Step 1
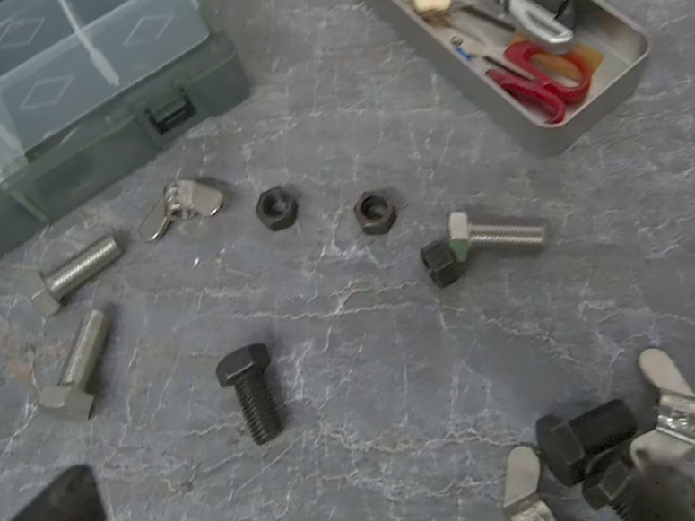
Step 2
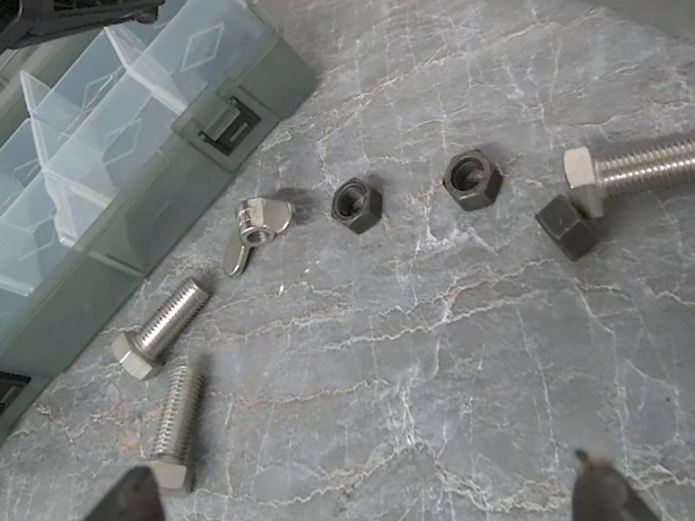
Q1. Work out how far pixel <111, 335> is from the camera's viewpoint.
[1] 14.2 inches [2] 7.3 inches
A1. [1] 14.2 inches

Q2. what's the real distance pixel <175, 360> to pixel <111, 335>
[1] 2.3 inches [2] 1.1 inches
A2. [1] 2.3 inches

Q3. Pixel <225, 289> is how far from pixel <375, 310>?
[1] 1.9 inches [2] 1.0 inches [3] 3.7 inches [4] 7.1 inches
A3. [3] 3.7 inches

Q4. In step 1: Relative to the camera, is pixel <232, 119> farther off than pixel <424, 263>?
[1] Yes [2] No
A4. [1] Yes

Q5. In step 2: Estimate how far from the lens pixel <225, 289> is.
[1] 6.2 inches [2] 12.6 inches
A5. [2] 12.6 inches

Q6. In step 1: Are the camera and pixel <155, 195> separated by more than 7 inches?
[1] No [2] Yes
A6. [2] Yes

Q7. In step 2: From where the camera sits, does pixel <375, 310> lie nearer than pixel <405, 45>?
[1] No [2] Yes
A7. [2] Yes

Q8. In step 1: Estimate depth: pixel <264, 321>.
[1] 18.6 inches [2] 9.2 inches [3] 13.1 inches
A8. [3] 13.1 inches

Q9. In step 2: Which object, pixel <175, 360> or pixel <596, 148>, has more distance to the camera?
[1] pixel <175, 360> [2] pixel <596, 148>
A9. [1] pixel <175, 360>

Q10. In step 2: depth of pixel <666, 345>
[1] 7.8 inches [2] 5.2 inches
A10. [1] 7.8 inches

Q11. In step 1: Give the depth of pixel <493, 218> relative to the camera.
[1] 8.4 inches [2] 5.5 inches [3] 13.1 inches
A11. [3] 13.1 inches

